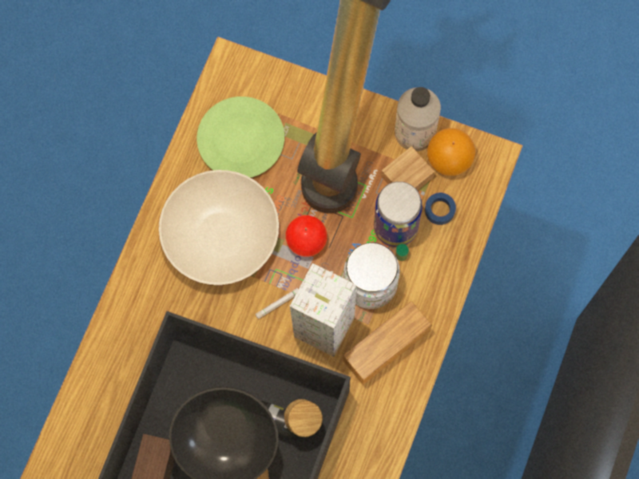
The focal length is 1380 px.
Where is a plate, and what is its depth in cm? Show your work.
Position in the image: (240, 136)
Endpoints: (199, 127), (283, 143)
Apparent span = √((283 - 199)² + (143 - 127)²) = 86 px
Real span ≈ 14.4 cm
Depth = focal length × real span / apparent span = 1380 × 14.4 / 86 = 231.1 cm
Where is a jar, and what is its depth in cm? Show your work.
Position in the image: (397, 214)
Endpoints: (374, 211), (420, 216)
Apparent span = √((420 - 374)² + (216 - 211)²) = 46 px
Real span ≈ 7.3 cm
Depth = focal length × real span / apparent span = 1380 × 7.3 / 46 = 219.0 cm
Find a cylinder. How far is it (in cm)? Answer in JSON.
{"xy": [402, 252], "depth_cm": 222.9}
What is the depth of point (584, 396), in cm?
243.0
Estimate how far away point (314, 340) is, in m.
2.165
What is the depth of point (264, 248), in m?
2.240
